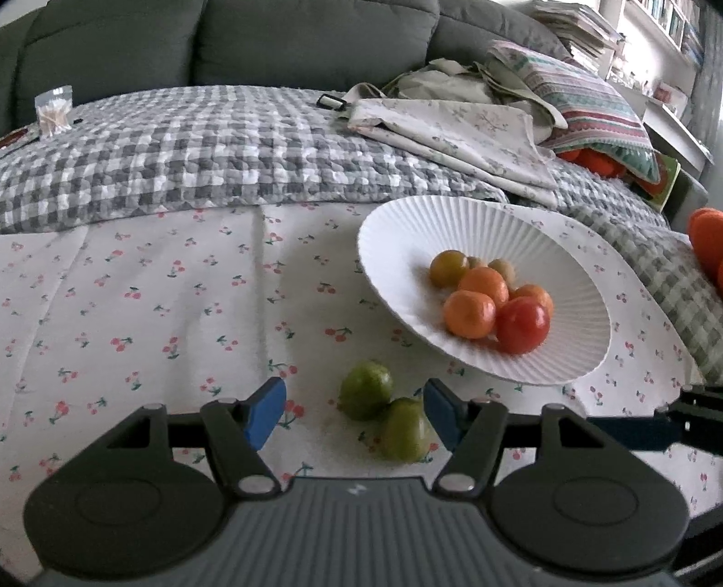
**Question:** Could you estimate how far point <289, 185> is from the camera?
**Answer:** roughly 33 cm

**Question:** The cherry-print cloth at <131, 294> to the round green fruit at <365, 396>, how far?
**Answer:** roughly 19 cm

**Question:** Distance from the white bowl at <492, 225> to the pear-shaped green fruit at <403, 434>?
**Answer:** roughly 24 cm

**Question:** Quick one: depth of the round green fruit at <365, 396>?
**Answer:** roughly 17 cm

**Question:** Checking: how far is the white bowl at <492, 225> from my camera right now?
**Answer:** roughly 32 cm

